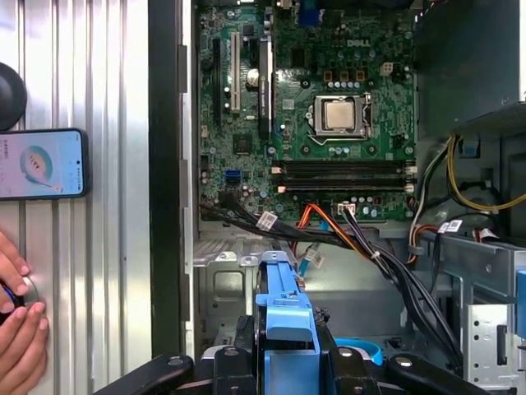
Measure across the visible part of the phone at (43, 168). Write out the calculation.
True span: about 7.8 cm
Edge pixels: (43, 130), (44, 198)
Span in the image = sqrt((44 - 43)^2 + (198 - 130)^2) = 68 px
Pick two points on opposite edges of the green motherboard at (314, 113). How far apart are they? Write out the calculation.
True span: about 24.3 cm
Edge pixels: (200, 113), (413, 113)
Span in the image = 413 - 200 = 213 px
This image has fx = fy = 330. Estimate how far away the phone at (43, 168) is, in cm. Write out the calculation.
Distance from the camera = focal length * true span / span in the image = 330 * 7.8 / 68 = 37.9 cm
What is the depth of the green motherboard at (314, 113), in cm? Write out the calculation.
Distance from the camera = focal length * true span / span in the image = 330 * 24.3 / 213 = 37.6 cm
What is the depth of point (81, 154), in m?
0.37
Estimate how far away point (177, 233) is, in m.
0.21
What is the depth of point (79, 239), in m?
0.38
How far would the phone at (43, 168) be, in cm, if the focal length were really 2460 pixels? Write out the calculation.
Distance from the camera = focal length * true span / span in the image = 2460 * 7.8 / 68 = 282.2 cm
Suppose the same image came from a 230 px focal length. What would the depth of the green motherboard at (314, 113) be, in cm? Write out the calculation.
Distance from the camera = focal length * true span / span in the image = 230 * 24.3 / 213 = 26.2 cm
